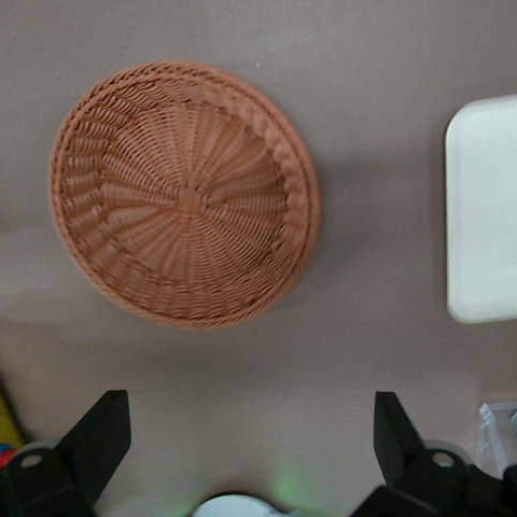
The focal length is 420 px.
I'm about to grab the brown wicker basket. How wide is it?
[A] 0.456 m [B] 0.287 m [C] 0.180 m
[B] 0.287 m
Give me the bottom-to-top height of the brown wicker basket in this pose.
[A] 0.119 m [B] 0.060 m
[B] 0.060 m
